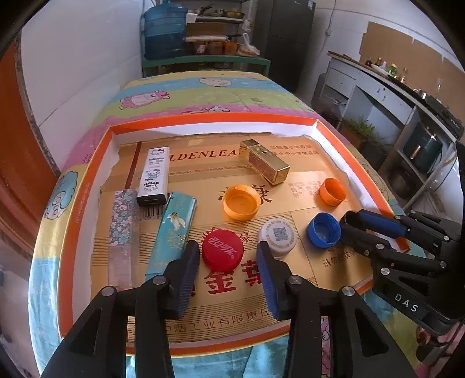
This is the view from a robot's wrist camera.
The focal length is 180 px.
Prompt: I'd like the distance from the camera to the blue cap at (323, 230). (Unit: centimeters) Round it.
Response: It's roughly 15 centimeters from the lens.

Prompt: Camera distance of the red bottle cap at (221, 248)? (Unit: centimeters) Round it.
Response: Its depth is about 12 centimeters.

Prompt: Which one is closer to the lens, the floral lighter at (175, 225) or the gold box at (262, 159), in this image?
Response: The floral lighter is in front.

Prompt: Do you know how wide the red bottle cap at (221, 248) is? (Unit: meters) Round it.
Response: Approximately 0.03 meters.

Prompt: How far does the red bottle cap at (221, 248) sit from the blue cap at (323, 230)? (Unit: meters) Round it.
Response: 0.09 meters

